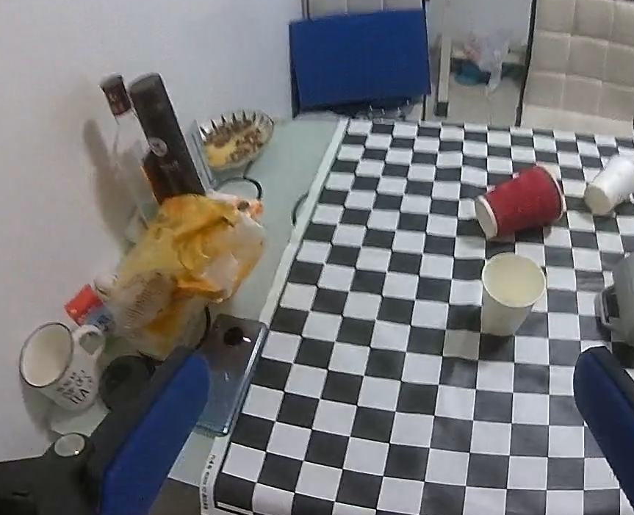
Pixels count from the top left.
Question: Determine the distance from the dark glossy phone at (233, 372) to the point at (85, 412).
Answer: 197 mm

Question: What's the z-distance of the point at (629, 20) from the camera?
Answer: 1039 mm

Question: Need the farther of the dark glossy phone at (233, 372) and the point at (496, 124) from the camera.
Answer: The point at (496, 124)

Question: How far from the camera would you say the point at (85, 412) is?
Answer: 472 mm

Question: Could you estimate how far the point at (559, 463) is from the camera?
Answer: 396 mm

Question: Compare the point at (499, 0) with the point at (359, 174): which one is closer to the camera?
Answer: The point at (359, 174)

